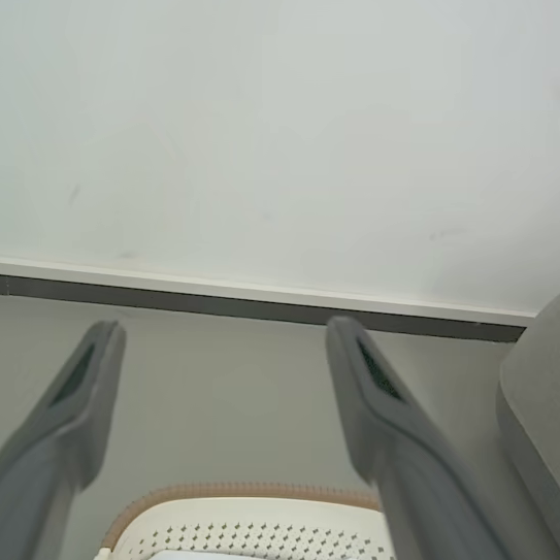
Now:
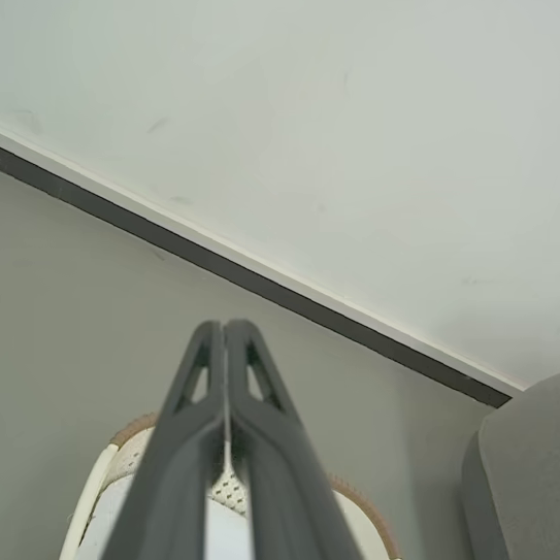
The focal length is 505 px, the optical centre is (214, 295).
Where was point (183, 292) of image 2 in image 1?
[161, 342]
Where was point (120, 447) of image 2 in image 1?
[112, 548]
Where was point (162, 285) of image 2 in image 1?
[138, 343]
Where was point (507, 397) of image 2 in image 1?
[522, 328]
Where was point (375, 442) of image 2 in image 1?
hidden
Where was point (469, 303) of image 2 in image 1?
[447, 251]
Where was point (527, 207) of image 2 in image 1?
[465, 140]
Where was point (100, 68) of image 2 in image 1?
[0, 160]
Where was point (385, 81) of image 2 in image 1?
[274, 73]
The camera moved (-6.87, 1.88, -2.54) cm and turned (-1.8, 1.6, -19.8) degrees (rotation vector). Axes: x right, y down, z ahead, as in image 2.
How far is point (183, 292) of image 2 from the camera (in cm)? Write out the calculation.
In image 1: (161, 342)
Lens distortion: small
With the camera's turn undone = (161, 342) rotated by (1.8, -1.6, 19.8) degrees = (137, 303)
Disparity in x = 137 - 183 = -46 px
Pixels from centre = 137 - 214 = -77 px
Depth = (focal length * move right - pixels from centre * move ahead) / disparity = (505 * (-6.87) - (-77) * (-2.54)) / (-46) = (-3469.35 - 195.58) / (-46) = -3664.93 / (-46) = 79.7 cm
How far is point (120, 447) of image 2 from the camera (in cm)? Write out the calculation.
In image 1: (112, 548)
Lens distortion: small
With the camera's turn undone = (112, 548) rotated by (1.8, -1.6, 19.8) degrees = (22, 479)
Disparity in x = 22 - 120 = -98 px
Pixels from centre = 22 - 214 = -192 px
Depth = (focal length * move right - pixels from centre * move ahead) / disparity = (505 * (-6.87) - (-192) * (-2.54)) / (-98) = (-3469.35 - 487.68) / (-98) = -3957.03 / (-98) = 40.4 cm
